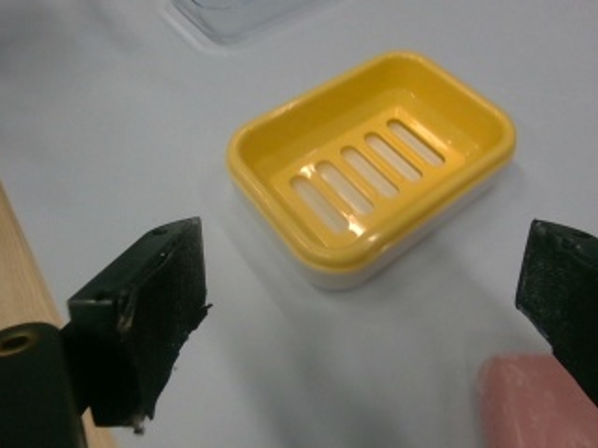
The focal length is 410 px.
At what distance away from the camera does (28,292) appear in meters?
0.217

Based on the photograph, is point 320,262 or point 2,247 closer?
point 320,262

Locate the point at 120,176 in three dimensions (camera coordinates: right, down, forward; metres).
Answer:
(-0.102, -0.027, 0.238)

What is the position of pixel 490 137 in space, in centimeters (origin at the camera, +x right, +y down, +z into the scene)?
(10.0, -4.5, 20.5)

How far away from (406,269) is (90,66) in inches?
10.09

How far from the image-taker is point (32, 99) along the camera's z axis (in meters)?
0.275

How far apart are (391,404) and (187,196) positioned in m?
0.147

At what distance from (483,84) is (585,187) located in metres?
0.094

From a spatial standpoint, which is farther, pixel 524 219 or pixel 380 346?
pixel 524 219

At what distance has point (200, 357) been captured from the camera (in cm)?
18.2

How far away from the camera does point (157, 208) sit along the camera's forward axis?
22.5 centimetres

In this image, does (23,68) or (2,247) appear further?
(23,68)

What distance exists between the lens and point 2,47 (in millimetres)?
305

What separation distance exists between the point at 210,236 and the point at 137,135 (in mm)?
90

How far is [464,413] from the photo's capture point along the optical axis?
0.536 ft

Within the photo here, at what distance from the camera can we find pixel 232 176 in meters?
0.195

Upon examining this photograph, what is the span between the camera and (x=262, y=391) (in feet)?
0.568
